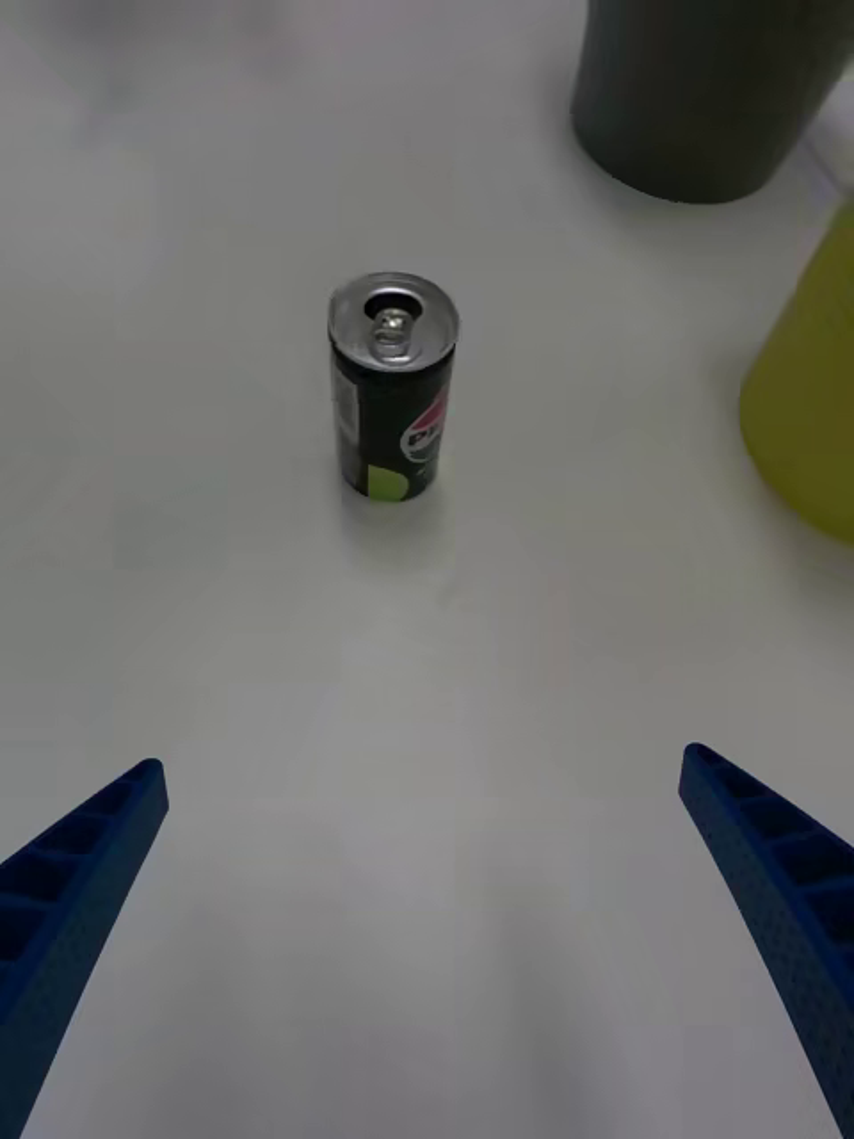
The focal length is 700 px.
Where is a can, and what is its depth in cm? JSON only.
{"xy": [392, 353], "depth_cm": 27.0}
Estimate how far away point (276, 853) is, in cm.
28.4
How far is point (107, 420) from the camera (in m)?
0.36
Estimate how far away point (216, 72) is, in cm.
48.5
